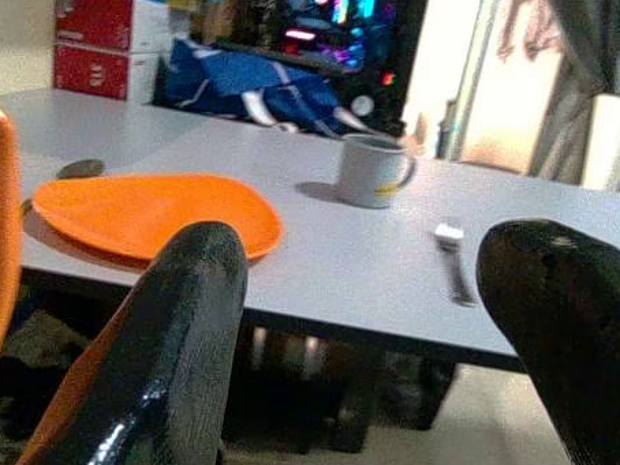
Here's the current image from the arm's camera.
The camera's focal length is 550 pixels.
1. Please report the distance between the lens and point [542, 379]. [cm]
About 8.5 centimeters.
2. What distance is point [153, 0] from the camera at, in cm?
About 110.2 centimeters.
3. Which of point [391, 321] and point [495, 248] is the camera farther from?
Point [391, 321].
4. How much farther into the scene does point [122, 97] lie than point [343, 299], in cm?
About 62.7 centimeters.
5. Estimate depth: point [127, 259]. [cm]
About 43.9 centimeters.
